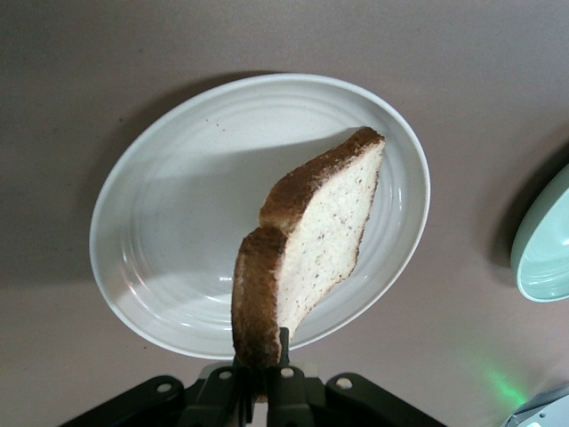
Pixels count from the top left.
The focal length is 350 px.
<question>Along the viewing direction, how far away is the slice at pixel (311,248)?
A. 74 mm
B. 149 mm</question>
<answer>B</answer>
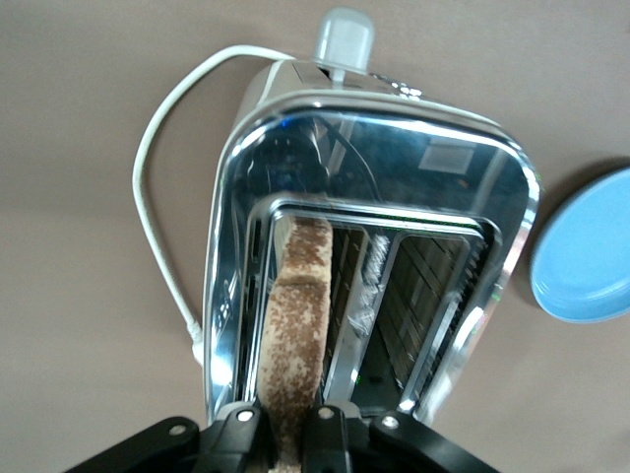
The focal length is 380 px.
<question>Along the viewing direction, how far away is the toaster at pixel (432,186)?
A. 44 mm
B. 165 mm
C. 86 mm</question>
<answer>B</answer>
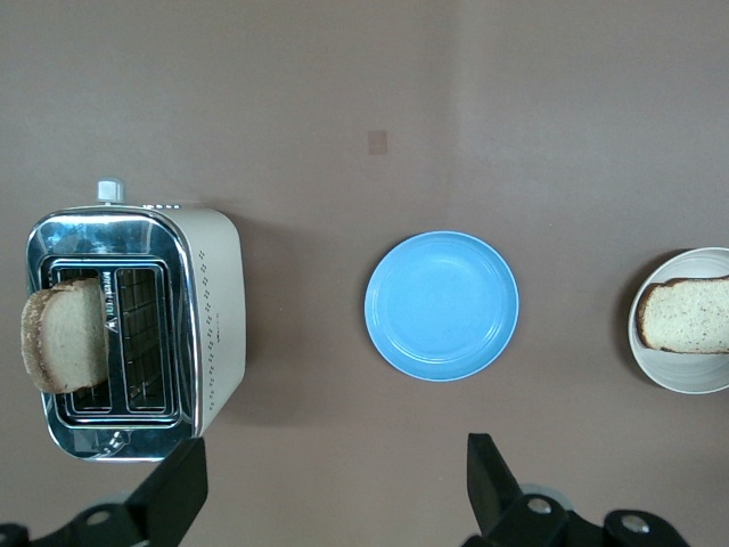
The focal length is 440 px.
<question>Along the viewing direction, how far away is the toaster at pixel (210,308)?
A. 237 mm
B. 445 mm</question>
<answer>B</answer>
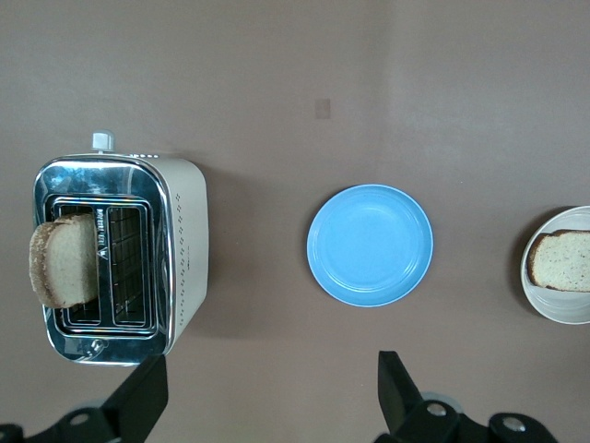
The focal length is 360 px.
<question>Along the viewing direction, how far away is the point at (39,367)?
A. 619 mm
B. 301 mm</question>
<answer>A</answer>
